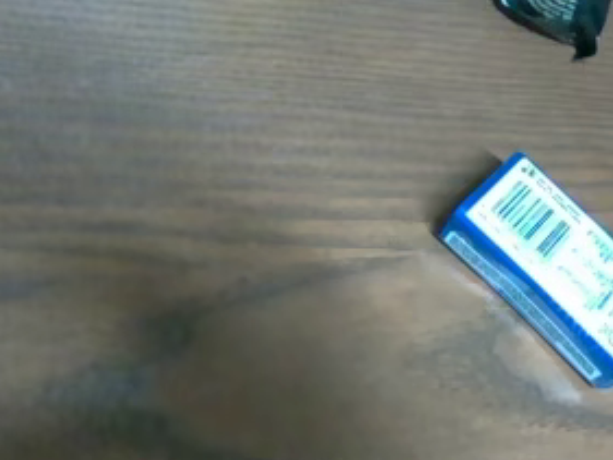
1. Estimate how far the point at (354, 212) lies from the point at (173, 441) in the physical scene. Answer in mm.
91 mm
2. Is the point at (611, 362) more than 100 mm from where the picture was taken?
yep
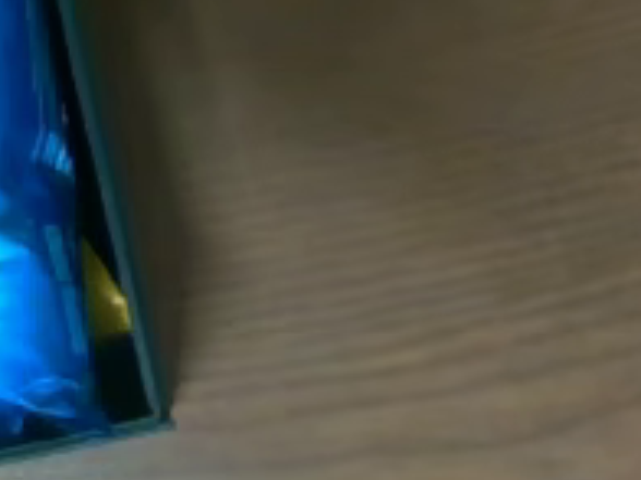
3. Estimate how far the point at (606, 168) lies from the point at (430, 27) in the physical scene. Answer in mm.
68 mm
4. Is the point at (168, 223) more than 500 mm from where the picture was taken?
nope
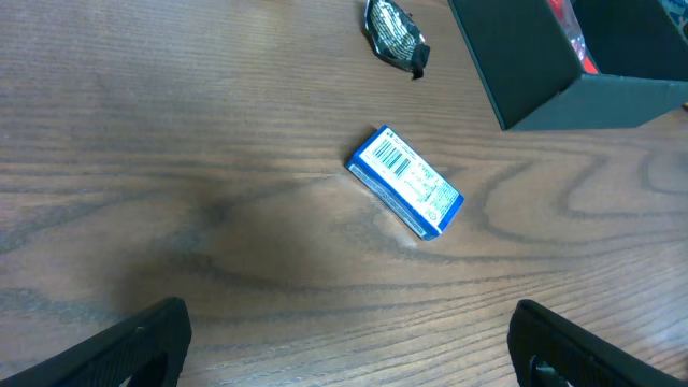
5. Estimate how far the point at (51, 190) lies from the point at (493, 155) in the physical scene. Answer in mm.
305 mm
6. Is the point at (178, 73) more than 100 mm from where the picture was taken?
yep
